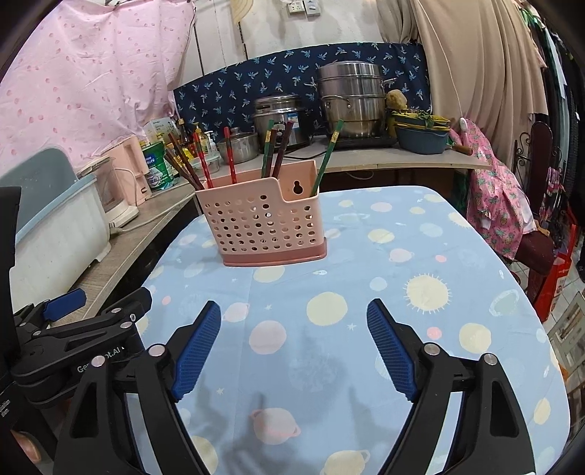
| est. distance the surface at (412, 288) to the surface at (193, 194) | 56 cm |
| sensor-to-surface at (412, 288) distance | 27 cm |
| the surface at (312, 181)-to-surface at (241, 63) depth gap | 55 cm |
